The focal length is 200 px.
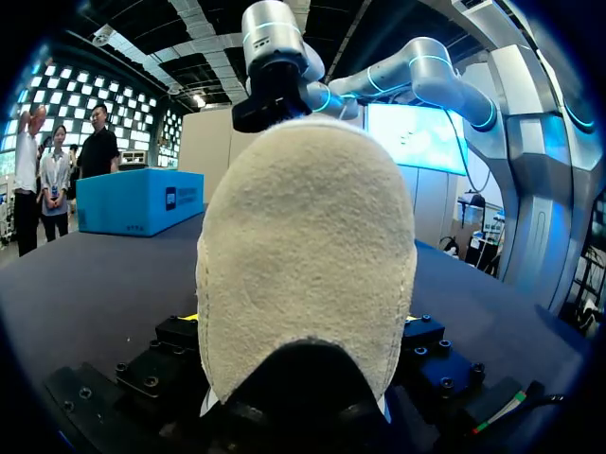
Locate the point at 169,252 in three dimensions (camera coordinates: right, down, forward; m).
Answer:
(-0.212, 0.033, 0.272)

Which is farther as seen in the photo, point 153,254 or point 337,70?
point 337,70

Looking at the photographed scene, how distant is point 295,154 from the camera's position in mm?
45

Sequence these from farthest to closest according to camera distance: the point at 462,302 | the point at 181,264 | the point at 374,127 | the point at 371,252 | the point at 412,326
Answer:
the point at 374,127
the point at 181,264
the point at 462,302
the point at 412,326
the point at 371,252

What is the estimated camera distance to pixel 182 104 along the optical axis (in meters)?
4.70

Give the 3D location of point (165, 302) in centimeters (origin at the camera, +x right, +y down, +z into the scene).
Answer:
(-13.0, 6.7, 15.0)

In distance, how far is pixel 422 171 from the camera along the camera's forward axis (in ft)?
7.00

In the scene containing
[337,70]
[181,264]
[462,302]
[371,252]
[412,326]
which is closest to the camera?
[371,252]

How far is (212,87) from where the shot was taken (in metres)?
4.27

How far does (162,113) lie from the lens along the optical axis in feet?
14.39

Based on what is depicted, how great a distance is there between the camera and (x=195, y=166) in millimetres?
2268

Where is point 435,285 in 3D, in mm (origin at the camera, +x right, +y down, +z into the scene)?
(183, 73, 223)

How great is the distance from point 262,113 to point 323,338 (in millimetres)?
260

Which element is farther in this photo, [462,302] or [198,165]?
[198,165]

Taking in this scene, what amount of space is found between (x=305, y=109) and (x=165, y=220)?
38.8cm

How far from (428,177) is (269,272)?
107.13 inches

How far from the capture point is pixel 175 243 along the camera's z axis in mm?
314

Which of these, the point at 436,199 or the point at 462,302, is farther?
the point at 436,199

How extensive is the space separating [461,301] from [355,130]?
0.25 metres

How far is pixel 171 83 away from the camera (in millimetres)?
3527

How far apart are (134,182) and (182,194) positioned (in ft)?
0.60

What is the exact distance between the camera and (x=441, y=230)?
221.4 centimetres

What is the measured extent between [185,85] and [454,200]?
6865 mm
